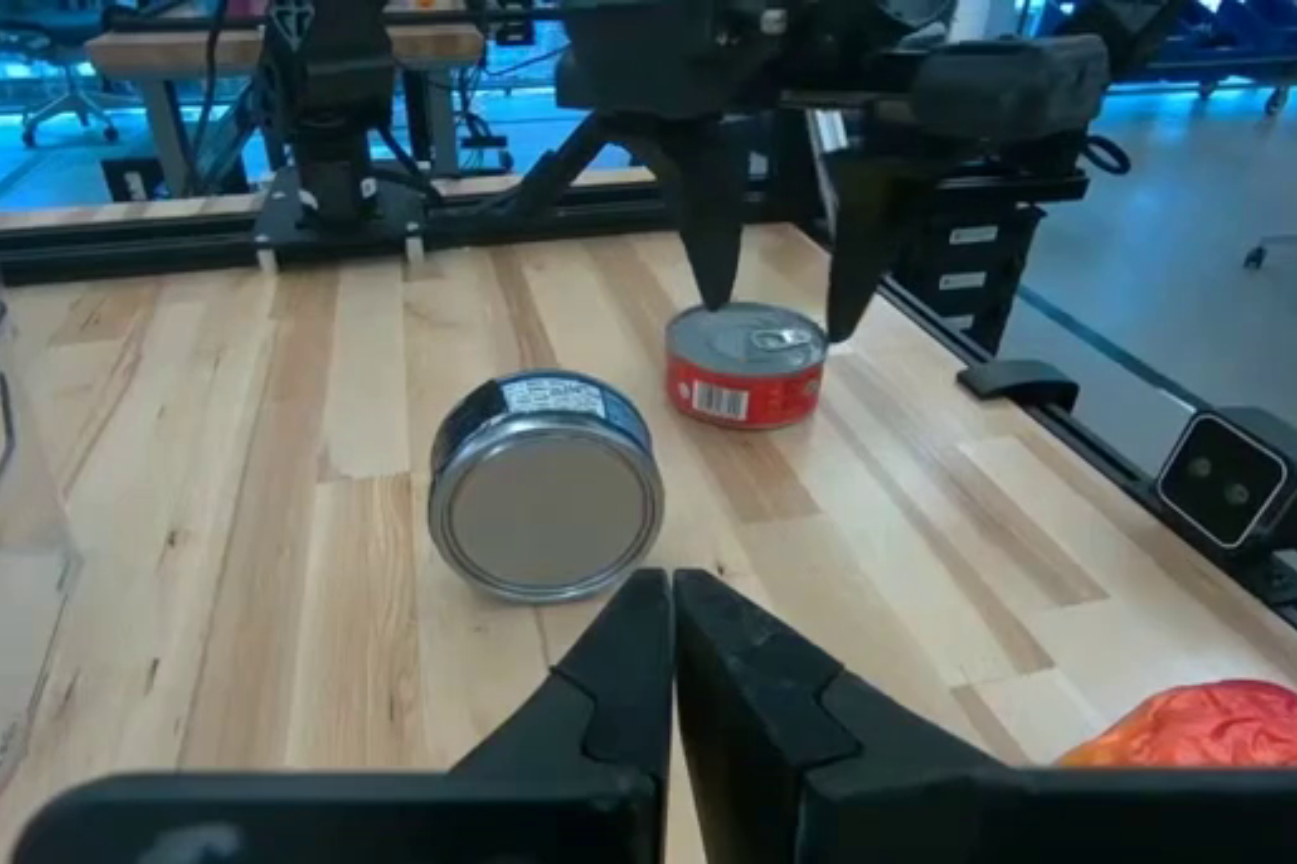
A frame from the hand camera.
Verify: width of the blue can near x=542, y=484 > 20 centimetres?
no
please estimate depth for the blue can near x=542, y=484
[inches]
11.0 inches.
